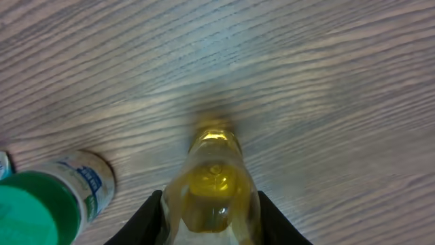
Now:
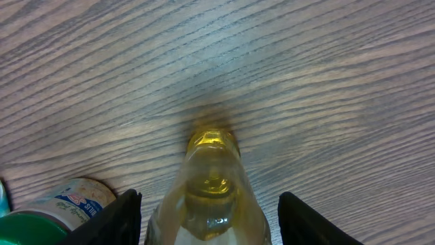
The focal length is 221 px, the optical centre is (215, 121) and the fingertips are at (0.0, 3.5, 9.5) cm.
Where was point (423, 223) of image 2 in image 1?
[385, 191]
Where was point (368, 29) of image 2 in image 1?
[334, 16]
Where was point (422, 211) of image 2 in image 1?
[384, 180]
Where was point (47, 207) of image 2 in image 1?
[49, 168]
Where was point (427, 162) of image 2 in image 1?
[388, 135]
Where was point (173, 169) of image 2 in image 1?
[161, 142]
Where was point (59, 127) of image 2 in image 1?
[58, 105]
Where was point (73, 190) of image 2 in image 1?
[71, 159]
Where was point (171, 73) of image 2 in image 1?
[159, 56]
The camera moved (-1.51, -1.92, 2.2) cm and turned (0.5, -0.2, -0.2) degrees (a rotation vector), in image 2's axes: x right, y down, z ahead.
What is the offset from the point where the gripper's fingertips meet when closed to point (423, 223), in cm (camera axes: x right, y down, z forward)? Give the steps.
Match in image 1: (385, 191)
Lens distortion: small
With the camera's turn undone = (385, 191) rotated by (-0.5, 0.2, 0.2) degrees = (386, 194)
Shift in x = 386 - 423 = -37 px
Pixels from centre = 386 - 215 = 171 px
Depth = (focal length * move right - pixels from centre * move ahead) / shift = (221 * (-1.51) - 171 * 2.2) / (-37) = (-333.71 - 376.2) / (-37) = -709.91 / (-37) = 19.2 cm
Right of the camera = (x - centre x) * depth / focal length = (423 - 215) * 19.2 / 221 = 18.1 cm
Down from the camera = (y - centre y) * depth / focal length = (223 - 121) * 19.2 / 221 = 8.9 cm
Offset = (right, down, depth) - fingertips = (18.1, 8.9, 19.2) - (0.0, 3.5, 9.5) = (18.1, 5.4, 9.7) cm
Would the fingertips close on that exact spot? no
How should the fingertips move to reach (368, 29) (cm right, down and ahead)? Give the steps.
Match in image 1: (334, 16)
Lens distortion: small
With the camera's turn undone = (334, 16) rotated by (-0.5, 0.2, 0.2) degrees = (335, 19)
Shift in x = 335 - 368 = -33 px
Pixels from centre = 335 - 215 = 120 px
Depth = (focal length * move right - pixels from centre * move ahead) / shift = (221 * (-1.51) - 120 * 2.2) / (-33) = (-333.71 - 264) / (-33) = -597.71 / (-33) = 18.1 cm
Right of the camera: about 12.7 cm
Down from the camera: about -7.6 cm
Offset = (right, down, depth) - fingertips = (12.7, -7.6, 18.1) - (0.0, 3.5, 9.5) = (12.7, -11.1, 8.6) cm
Would the fingertips close on that exact spot? no
